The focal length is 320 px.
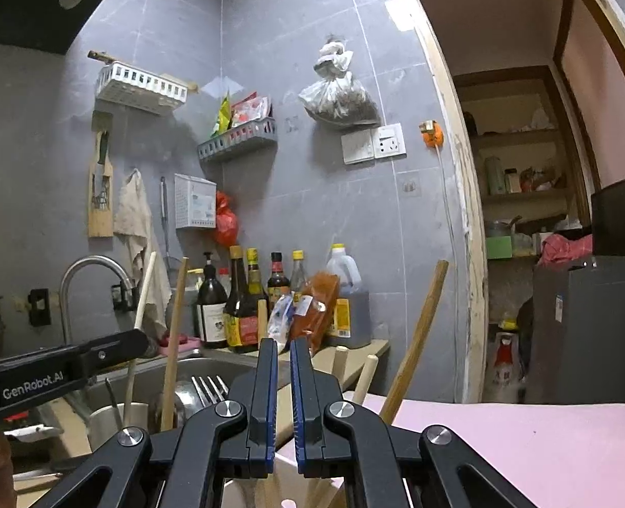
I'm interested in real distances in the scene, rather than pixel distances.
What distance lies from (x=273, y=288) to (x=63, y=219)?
0.582m

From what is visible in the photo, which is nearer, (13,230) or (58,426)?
(58,426)

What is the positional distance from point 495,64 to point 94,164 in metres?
2.241

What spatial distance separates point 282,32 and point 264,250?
2.572ft

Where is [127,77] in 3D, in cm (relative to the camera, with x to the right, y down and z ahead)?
(-44.5, -45.1, 59.8)

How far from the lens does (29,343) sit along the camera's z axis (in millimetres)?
458

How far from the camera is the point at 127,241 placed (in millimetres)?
700

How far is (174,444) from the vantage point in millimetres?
64

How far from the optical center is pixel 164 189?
32.66 inches

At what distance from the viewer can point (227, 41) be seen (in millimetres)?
1047

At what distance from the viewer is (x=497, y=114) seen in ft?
5.533

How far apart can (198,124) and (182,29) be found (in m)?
0.422

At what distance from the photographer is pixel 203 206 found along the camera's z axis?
0.871 m

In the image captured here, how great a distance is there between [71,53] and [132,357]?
2.976 ft

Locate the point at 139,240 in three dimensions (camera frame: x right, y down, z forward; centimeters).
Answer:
(-42.6, -3.6, 69.8)

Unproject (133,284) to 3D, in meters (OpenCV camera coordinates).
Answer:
(-0.319, 0.054, 0.497)

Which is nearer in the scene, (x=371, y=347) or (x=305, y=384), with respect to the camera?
(x=305, y=384)

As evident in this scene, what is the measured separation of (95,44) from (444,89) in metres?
0.987

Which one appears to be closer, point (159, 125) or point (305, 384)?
point (305, 384)

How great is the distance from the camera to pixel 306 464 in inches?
2.58

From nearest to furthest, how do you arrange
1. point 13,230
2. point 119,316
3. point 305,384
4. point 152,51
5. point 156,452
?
point 156,452 < point 305,384 < point 13,230 < point 119,316 < point 152,51

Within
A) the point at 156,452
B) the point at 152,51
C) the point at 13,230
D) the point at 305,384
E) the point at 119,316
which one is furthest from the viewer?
the point at 152,51

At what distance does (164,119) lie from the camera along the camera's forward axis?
0.835 metres
